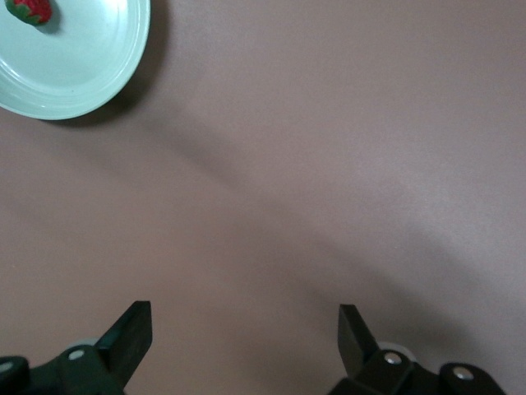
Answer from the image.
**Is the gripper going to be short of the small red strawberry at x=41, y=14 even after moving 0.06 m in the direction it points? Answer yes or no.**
Yes.

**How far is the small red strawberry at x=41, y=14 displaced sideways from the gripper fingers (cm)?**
For the fingers to line up with the small red strawberry at x=41, y=14, the hand should shift 18.3 cm to the left.

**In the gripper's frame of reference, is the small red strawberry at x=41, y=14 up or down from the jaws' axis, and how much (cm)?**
For the arm to point straight at the small red strawberry at x=41, y=14, its up/down shift in the end effector's frame is 21.3 cm up.

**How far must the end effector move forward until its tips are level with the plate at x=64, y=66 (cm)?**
The approach depth from the fingertips to the plate at x=64, y=66 is about 14.6 cm.

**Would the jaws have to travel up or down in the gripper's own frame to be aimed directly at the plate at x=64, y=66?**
In the end effector's frame, the vertical direction toward the plate at x=64, y=66 is up.

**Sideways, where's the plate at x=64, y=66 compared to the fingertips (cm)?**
The lateral offset of the plate at x=64, y=66 from the gripper fingertips is 17.8 cm to the left.

